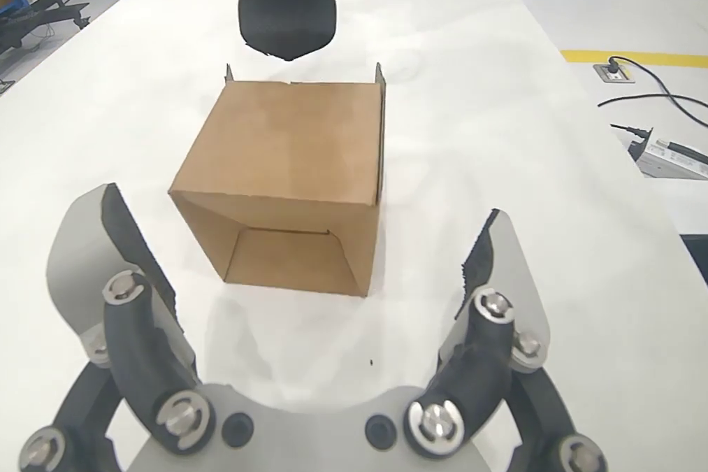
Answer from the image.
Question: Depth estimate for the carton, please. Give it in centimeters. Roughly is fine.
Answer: 14 cm

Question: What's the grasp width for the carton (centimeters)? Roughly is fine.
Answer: 8 cm

